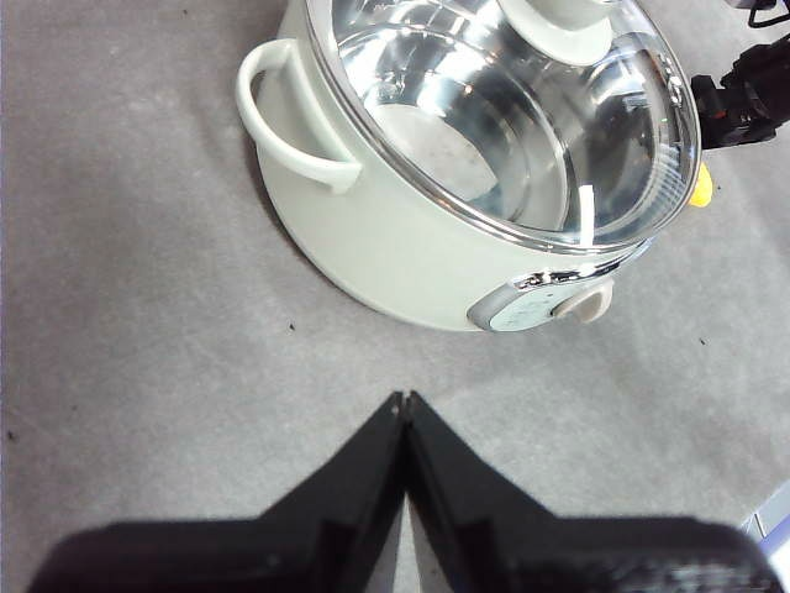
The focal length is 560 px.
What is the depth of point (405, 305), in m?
0.324
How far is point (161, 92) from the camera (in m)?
0.373
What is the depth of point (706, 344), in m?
0.482
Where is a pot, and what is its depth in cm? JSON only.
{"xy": [372, 247], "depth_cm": 29.0}
